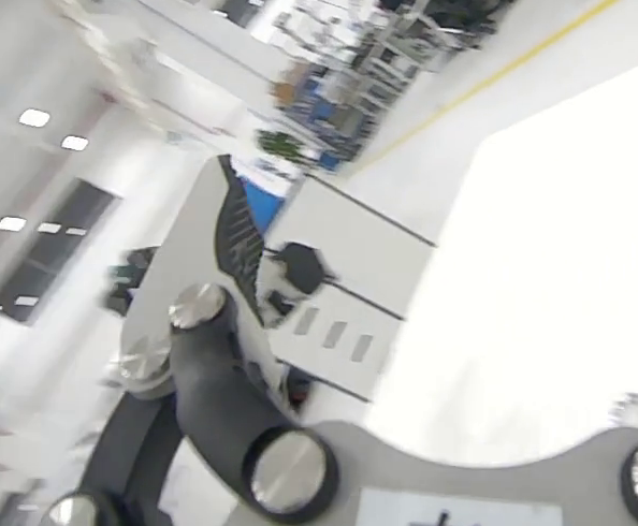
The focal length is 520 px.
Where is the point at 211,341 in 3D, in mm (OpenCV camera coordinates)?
(-15, 11, 87)

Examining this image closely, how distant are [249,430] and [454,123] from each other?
3.885m

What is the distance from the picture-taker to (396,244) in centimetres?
233.4

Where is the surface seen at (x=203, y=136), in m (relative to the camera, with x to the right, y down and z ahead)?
(-1.348, -1.482, 6.366)

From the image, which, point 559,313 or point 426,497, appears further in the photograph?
point 559,313

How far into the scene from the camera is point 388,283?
2.331 metres

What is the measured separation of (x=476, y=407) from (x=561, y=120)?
35.1 cm

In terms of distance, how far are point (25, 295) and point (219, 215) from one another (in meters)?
6.805

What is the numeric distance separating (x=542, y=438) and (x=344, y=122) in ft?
18.301

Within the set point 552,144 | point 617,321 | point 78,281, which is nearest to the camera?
point 617,321

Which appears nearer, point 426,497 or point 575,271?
point 426,497

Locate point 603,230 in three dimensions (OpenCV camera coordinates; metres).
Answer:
(0.252, -0.022, 0.428)

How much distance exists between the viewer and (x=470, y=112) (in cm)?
343.8

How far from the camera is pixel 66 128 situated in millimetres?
6136

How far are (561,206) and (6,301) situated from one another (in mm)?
6629

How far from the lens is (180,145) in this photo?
640.3cm

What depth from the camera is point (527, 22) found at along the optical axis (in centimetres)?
322.8

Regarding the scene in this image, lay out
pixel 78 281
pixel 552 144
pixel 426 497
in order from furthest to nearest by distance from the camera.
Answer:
pixel 78 281 > pixel 552 144 > pixel 426 497

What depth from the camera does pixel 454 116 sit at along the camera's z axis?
381.2 cm

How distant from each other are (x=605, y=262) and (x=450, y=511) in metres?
0.416

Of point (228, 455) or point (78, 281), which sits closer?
point (228, 455)

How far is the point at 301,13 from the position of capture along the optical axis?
218.50 inches

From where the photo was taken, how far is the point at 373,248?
7.542 ft
